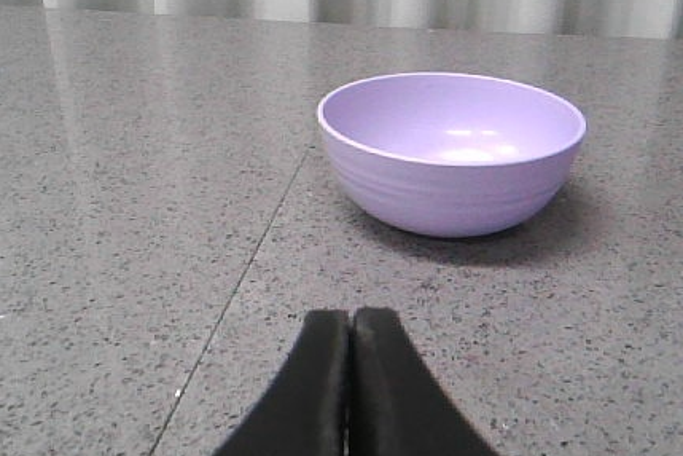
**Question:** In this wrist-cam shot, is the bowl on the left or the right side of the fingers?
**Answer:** right

